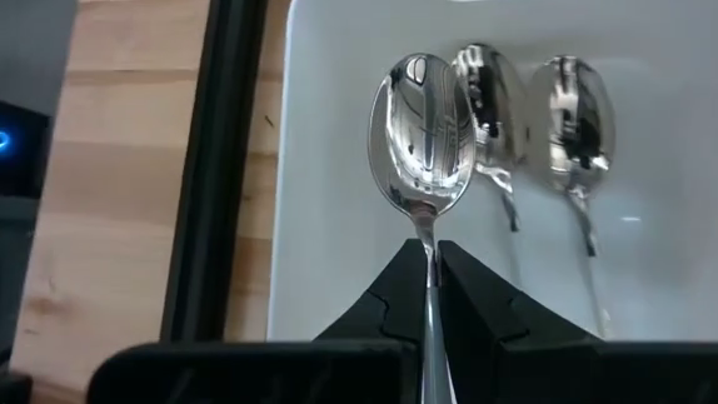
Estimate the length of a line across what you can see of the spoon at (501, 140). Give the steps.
True size ≈ 7.5 cm
Endpoints: (480, 44), (519, 220)
Apparent size = sqrt((519 - 480)^2 + (220 - 44)^2) = 180 px
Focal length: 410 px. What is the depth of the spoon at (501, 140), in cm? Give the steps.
Depth = focal length * true size / apparent size = 410 * 7.5 / 180 = 17.1 cm
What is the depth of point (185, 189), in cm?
19.6
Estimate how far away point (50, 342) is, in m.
0.23
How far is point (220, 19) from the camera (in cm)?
20.2
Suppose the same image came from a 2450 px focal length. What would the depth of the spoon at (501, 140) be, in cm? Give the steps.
Depth = focal length * true size / apparent size = 2450 * 7.5 / 180 = 102.1 cm
